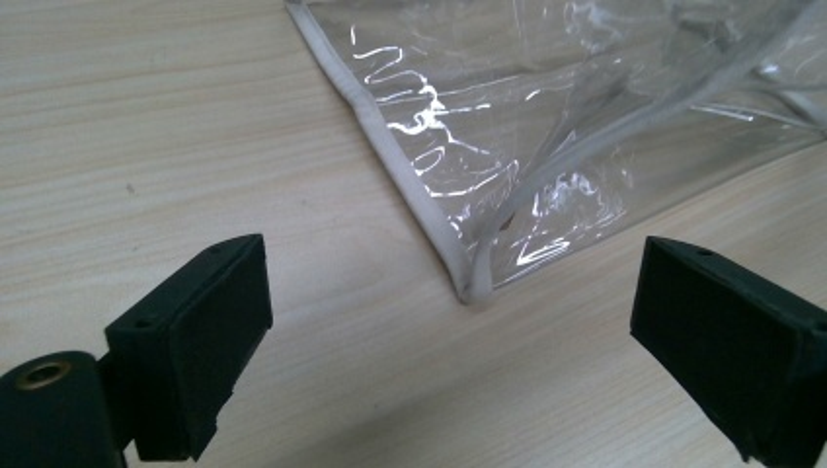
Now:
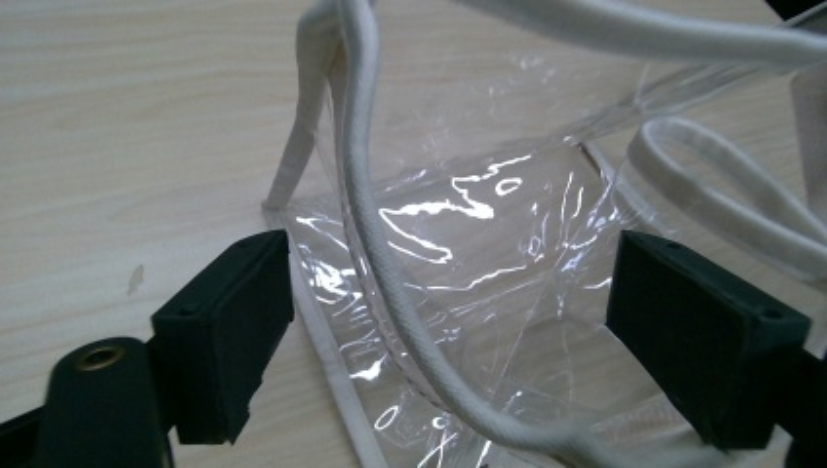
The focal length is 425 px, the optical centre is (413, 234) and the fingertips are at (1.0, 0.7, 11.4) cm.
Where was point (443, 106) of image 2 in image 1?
out of view
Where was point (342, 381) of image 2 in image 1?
[377, 123]
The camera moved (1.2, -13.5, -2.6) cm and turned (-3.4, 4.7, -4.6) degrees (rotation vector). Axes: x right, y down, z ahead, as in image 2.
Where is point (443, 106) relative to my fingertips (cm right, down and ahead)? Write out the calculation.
Match in image 1: out of view, so can't triangulate
Depth ~ 31.7 cm
Right of the camera = (x - centre x) * depth / focal length = (443 - 413) * 31.7 / 425 = 2.2 cm
Down from the camera = (y - centre y) * depth / focal length = (106 - 234) * 31.7 / 425 = -9.5 cm
From the fingertips = (right, down, depth) - fingertips = (2.2, -9.5, 31.7) - (1.0, 0.7, 11.4) = (1.2, -10.2, 20.3) cm
Between the fingers? no
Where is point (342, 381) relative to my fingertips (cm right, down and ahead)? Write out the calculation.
Match in image 1: (377, 123)
Lens distortion: small
Corrected for the turn = (377, 123) rotated by (3.4, -4.7, 4.6) degrees = (351, 90)
Disparity in y = 90 - 381 = -291 px
Pixels from centre = 90 - 234 = -144 px
Depth = (focal length * move down - pixels from centre * move ahead) / disparity = (425 * (-13.5) - (-144) * (-2.6)) / (-291) = (-5737.5 - 374.4) / (-291) = -6111.9 / (-291) = 21.0 cm
Right of the camera = (x - centre x) * depth / focal length = (342 - 413) * 21.0 / 425 = -3.5 cm
Down from the camera = (y - centre y) * depth / focal length = (381 - 234) * 21.0 / 425 = 7.3 cm
From the fingertips = (right, down, depth) - fingertips = (-3.5, 7.3, 21.0) - (1.0, 0.7, 11.4) = (-4.5, 6.6, 9.6) cm
Between the fingers? no
